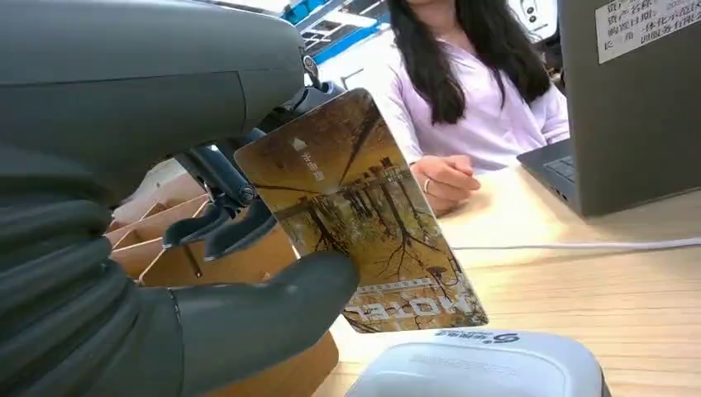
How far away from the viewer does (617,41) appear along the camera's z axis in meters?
0.159

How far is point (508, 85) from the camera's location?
2.181ft

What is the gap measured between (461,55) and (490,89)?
3.36 inches

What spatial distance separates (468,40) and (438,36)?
0.059 meters

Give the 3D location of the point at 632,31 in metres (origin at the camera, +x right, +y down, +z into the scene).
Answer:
(0.123, -0.075, 0.155)

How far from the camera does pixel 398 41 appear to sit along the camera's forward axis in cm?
69.0

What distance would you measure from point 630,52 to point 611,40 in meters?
0.013

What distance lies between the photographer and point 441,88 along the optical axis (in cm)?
65.3

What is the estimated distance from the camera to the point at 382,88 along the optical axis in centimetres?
71.1

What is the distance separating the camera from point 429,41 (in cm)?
66.5

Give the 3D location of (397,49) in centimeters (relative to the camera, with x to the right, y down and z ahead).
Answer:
(8.2, -30.4, 71.1)

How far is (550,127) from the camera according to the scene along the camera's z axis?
70.1 cm

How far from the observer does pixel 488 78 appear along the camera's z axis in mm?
664

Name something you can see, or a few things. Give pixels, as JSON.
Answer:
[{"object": "sensor", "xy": [479, 367]}]
